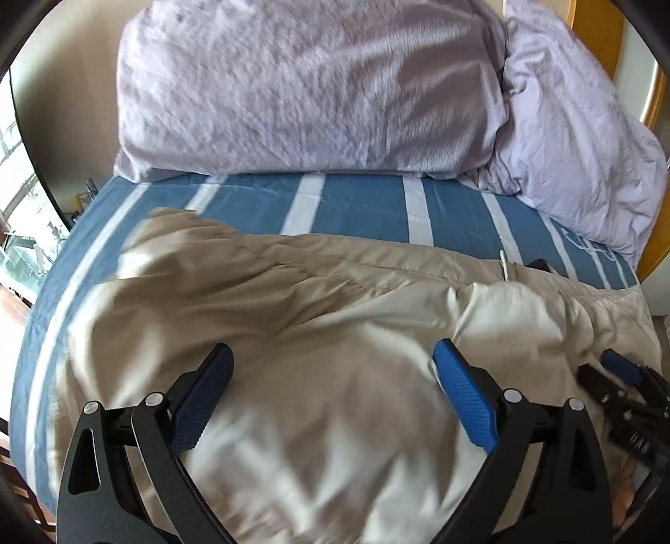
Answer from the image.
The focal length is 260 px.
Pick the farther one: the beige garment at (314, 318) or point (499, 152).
point (499, 152)
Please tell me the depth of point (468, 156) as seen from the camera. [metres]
0.31
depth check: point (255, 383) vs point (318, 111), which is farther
point (318, 111)
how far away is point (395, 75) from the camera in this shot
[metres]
0.23
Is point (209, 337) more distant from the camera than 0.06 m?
Yes.
